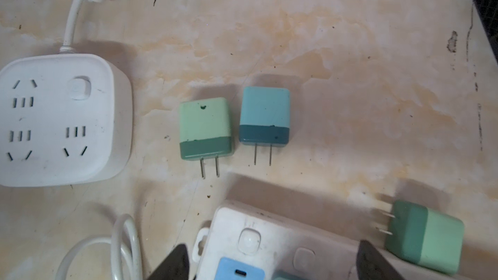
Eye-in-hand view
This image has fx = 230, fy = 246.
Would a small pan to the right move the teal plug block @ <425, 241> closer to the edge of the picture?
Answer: no
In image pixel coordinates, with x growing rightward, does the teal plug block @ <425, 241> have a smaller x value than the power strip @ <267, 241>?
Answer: no
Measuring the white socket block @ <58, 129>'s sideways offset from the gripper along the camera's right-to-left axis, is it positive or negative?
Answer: positive
